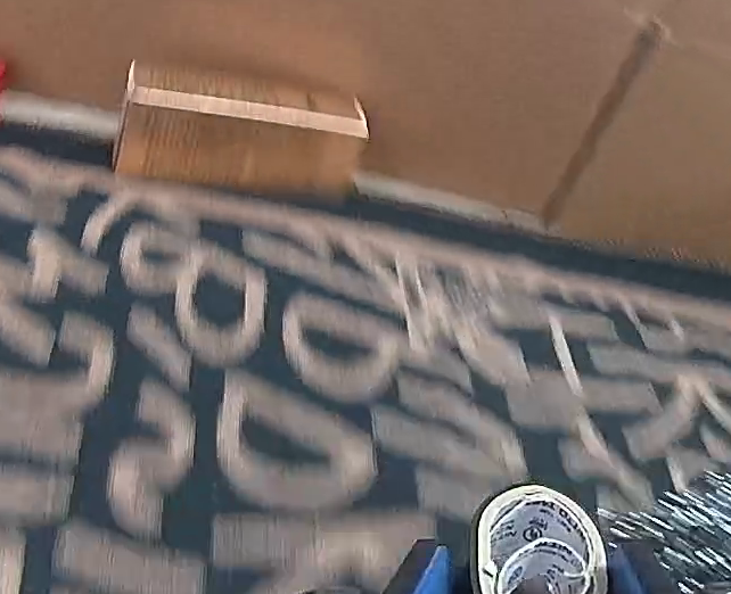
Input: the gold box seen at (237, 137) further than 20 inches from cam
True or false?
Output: False.
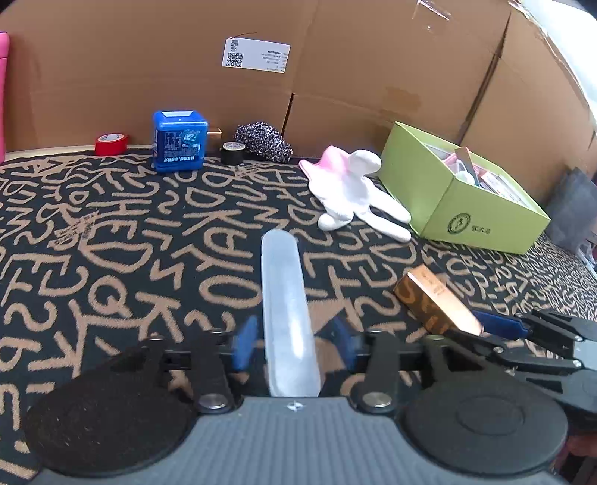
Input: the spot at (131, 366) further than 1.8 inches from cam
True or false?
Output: True.
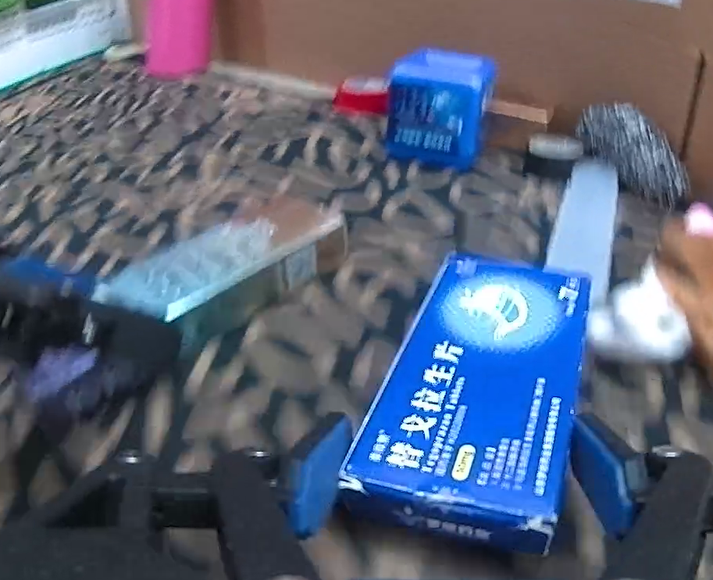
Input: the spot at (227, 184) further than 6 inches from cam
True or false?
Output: True.
